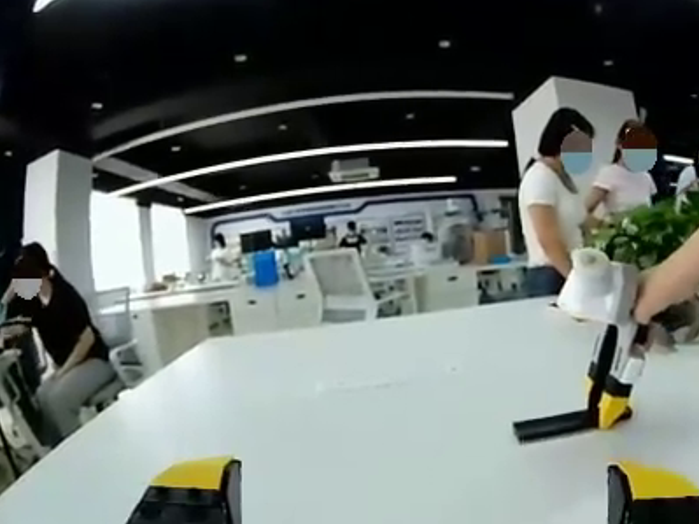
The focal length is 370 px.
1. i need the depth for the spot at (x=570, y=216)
Around 1.146m
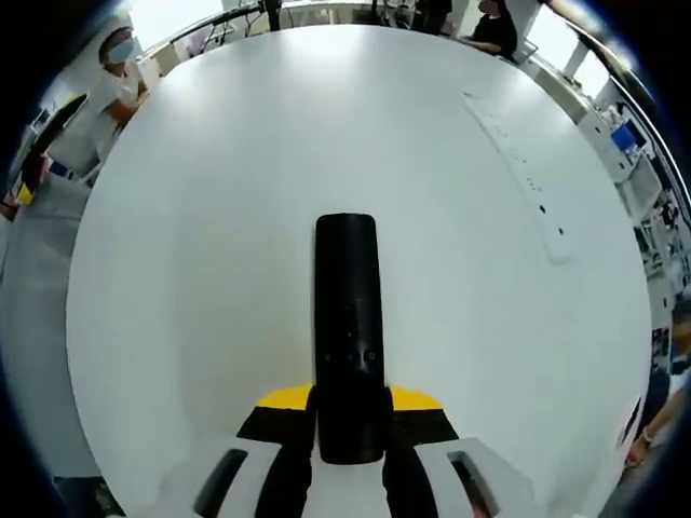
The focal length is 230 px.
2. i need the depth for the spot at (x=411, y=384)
Around 0.123m
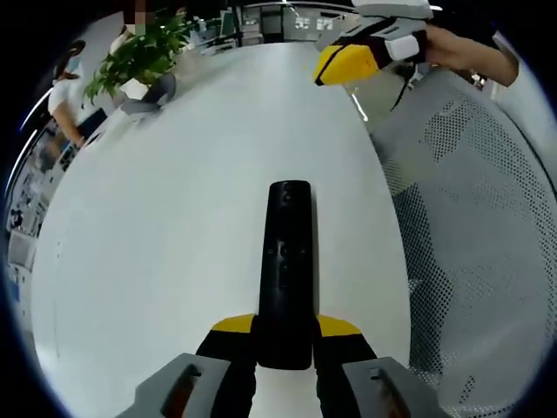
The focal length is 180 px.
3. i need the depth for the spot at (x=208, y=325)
Around 0.121m
